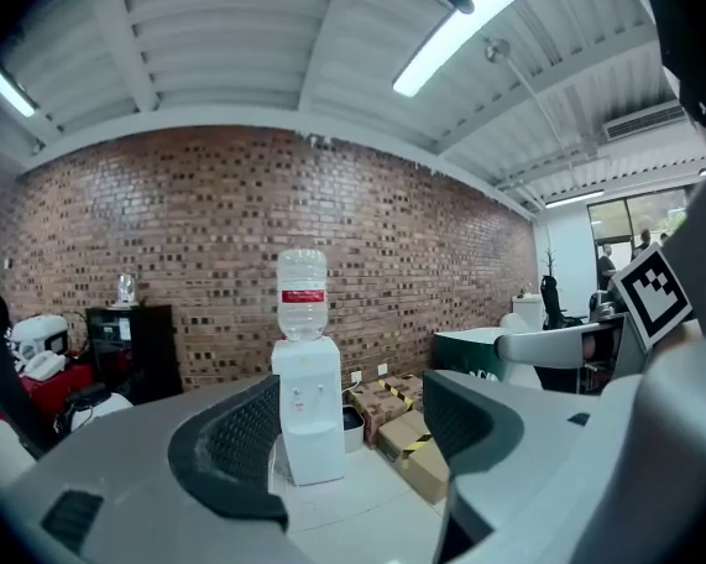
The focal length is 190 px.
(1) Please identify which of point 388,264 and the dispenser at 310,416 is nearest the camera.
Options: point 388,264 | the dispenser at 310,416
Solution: the dispenser at 310,416
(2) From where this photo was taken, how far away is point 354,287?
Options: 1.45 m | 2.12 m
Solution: 1.45 m
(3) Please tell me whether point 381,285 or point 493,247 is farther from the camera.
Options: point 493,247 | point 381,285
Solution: point 493,247
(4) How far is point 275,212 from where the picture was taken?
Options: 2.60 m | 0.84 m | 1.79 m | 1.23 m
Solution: 1.23 m
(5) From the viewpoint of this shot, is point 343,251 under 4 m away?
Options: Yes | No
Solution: Yes
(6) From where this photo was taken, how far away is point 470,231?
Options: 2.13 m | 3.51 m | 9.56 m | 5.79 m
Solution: 2.13 m
